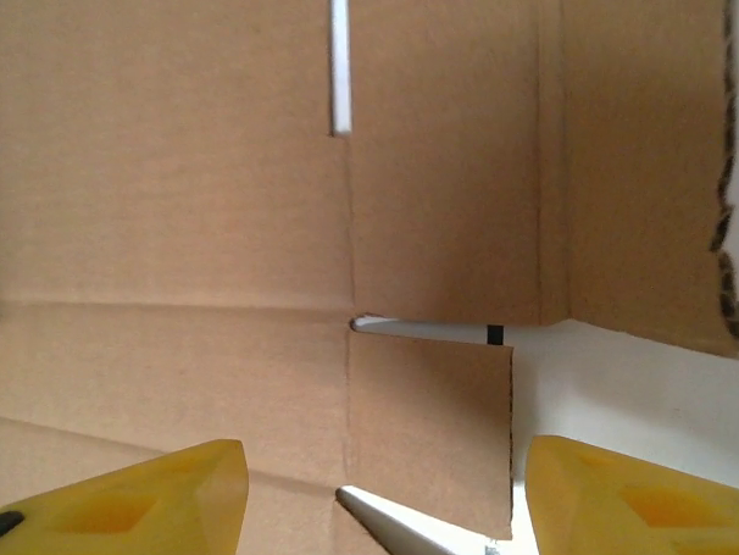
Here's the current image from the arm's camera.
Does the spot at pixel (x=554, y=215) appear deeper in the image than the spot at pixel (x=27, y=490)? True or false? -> False.
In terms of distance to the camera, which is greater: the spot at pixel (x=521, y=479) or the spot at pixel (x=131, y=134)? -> The spot at pixel (x=131, y=134).
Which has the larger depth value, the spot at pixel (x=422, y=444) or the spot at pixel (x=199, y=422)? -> The spot at pixel (x=199, y=422).
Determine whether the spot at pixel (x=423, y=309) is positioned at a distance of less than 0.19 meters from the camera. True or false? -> True.
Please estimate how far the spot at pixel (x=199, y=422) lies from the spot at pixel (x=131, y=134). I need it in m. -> 0.103 meters.
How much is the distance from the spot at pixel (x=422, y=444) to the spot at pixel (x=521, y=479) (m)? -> 0.026 meters.
